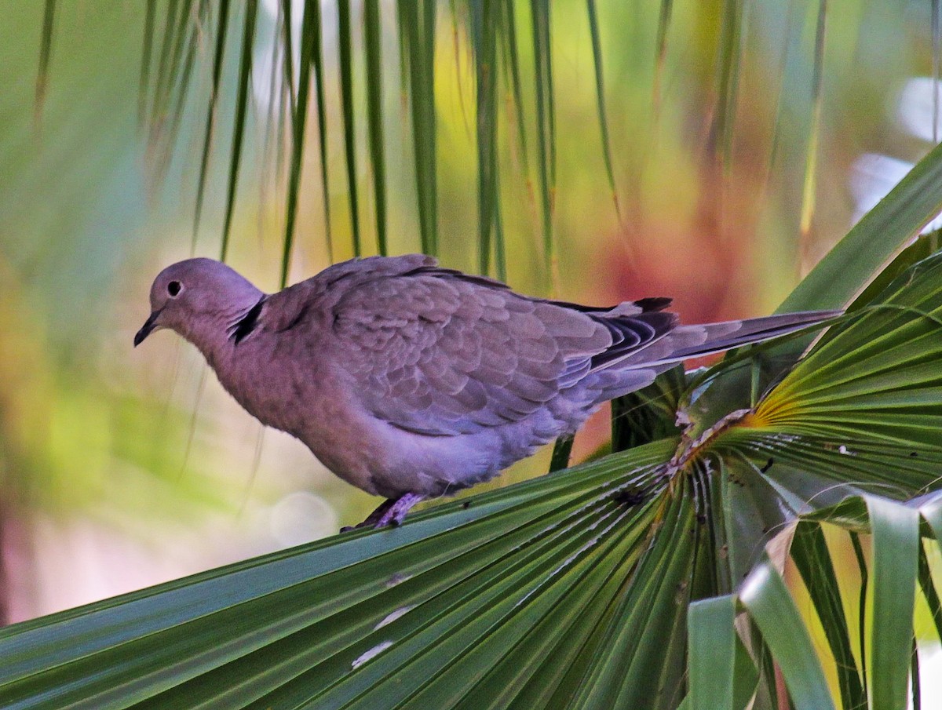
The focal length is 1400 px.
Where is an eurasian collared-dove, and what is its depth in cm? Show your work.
Pixel: (425, 362)
Endpoints: (133, 339), (830, 315)
Apparent span = √((830 - 133)² + (339 - 315)²) = 697 px
Actual span ≈ 31.0 cm
Depth = focal length · actual span / apparent span = 1400 · 31.0 / 697 = 62.3 cm
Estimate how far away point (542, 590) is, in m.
0.468
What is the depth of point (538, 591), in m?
0.467
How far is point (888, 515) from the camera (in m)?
0.370
